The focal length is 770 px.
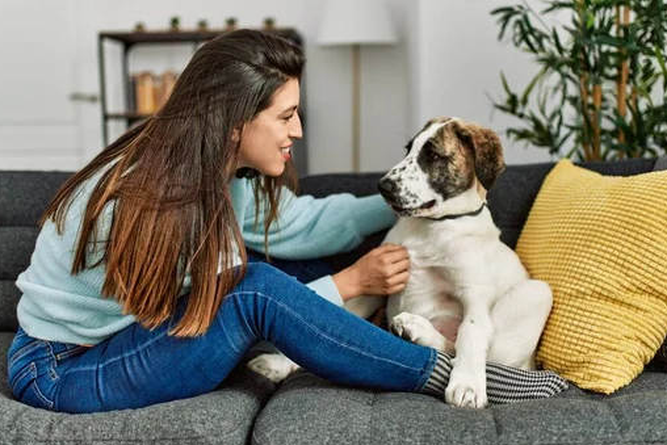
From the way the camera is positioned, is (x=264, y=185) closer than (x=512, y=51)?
Yes

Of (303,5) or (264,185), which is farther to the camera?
(303,5)

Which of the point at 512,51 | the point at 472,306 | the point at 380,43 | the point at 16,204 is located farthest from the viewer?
the point at 380,43

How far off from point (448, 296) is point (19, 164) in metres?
4.05

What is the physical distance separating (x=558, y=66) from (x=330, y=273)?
122cm

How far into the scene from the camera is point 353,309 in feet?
6.78

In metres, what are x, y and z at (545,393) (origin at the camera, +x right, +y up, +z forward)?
(0.46, -0.37, 1.65)

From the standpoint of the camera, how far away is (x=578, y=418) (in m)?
1.43

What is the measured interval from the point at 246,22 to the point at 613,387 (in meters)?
4.06

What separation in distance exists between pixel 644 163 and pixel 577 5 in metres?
0.70

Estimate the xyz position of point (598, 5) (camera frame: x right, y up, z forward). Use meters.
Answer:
(0.88, 0.72, 2.53)

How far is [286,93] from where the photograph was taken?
1755 millimetres

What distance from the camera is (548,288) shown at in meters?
1.87

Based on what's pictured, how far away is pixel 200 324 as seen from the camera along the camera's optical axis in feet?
5.14

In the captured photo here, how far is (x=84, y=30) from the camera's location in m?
5.12

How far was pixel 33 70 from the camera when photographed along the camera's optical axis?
16.8 feet

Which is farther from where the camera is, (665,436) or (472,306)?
(472,306)

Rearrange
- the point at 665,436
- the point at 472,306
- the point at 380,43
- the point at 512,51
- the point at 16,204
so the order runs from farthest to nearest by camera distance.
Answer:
the point at 380,43 → the point at 512,51 → the point at 16,204 → the point at 472,306 → the point at 665,436

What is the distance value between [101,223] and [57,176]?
87cm

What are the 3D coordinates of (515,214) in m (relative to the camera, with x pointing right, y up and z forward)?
(0.54, 0.02, 2.25)

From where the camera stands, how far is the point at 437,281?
6.50 ft

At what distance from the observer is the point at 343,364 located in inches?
63.4

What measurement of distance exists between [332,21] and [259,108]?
9.69 feet
